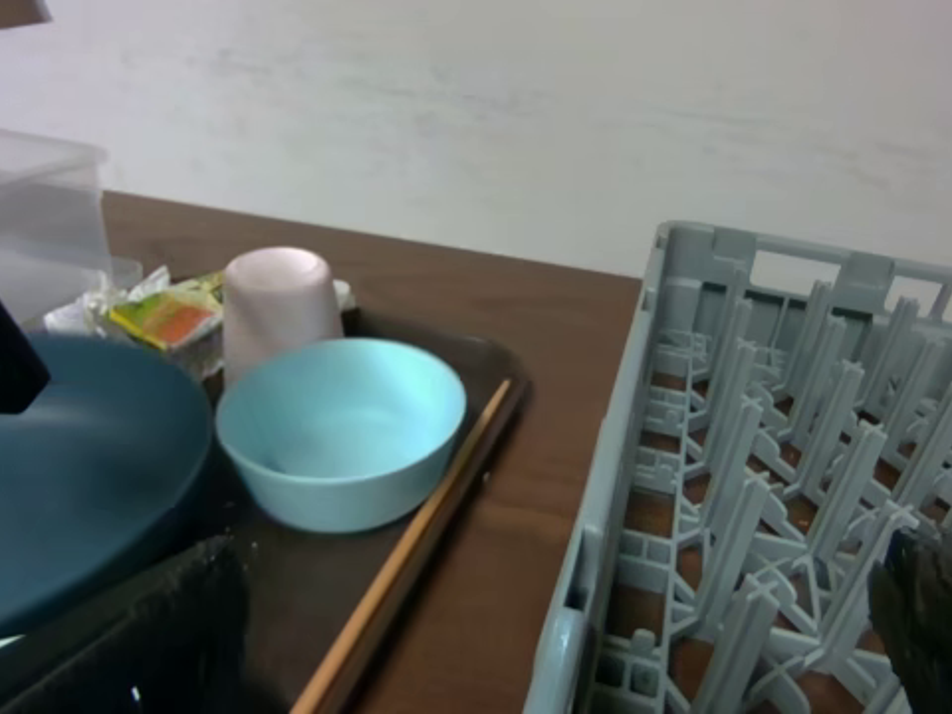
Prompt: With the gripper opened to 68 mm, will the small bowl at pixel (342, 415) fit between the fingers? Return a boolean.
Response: False

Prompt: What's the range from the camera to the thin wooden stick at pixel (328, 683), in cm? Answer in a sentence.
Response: The thin wooden stick at pixel (328, 683) is at a depth of 23.8 cm.

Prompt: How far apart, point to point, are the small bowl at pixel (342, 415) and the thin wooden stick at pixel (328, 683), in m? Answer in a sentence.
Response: The actual distance between the small bowl at pixel (342, 415) and the thin wooden stick at pixel (328, 683) is close to 0.164 m.

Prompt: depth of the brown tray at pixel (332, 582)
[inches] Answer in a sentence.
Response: The z-distance from the camera to the brown tray at pixel (332, 582) is 11.0 in.

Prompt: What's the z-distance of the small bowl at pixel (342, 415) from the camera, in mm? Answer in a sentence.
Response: The small bowl at pixel (342, 415) sits 372 mm from the camera.

